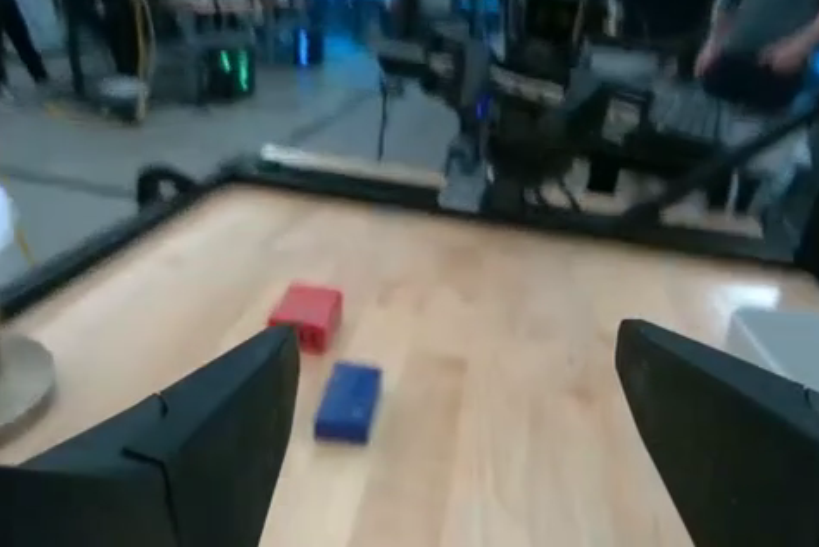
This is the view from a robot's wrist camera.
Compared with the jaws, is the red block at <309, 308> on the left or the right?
left
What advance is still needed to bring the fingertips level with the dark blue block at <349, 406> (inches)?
8.0 in
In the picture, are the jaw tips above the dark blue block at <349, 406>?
yes
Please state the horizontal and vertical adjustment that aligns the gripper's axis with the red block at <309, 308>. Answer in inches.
left: 3.4 in, down: 5.6 in
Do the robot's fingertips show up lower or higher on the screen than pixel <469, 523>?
higher
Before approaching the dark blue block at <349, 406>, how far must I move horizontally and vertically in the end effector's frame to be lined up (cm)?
left: 4.6 cm, down: 16.5 cm
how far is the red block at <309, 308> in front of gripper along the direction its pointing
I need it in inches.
11.6 in
